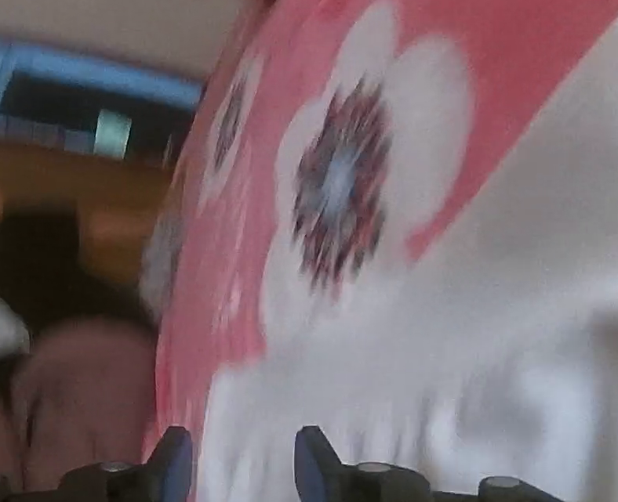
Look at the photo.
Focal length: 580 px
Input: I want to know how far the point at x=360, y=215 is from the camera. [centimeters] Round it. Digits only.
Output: 31
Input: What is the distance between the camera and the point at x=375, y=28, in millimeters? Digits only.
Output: 339
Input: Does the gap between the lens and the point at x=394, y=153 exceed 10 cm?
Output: yep
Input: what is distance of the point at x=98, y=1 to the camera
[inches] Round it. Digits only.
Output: 72
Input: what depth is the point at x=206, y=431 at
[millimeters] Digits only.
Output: 414
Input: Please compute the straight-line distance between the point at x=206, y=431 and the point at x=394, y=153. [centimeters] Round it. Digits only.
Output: 25
